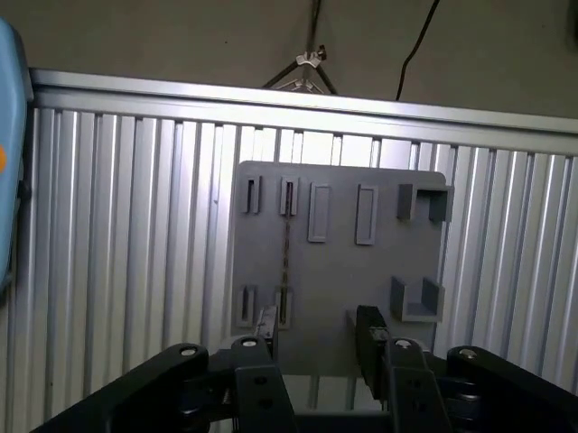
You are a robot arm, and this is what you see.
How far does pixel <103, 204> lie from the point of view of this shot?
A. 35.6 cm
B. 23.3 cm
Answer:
A
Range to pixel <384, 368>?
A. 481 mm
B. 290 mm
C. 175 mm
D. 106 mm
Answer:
D
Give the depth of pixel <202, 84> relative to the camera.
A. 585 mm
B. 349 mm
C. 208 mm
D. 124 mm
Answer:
B
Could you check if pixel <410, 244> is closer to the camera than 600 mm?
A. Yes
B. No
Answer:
A
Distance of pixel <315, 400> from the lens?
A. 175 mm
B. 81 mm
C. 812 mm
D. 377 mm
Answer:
D
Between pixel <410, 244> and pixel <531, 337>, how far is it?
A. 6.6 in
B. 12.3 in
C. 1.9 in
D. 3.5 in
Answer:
A
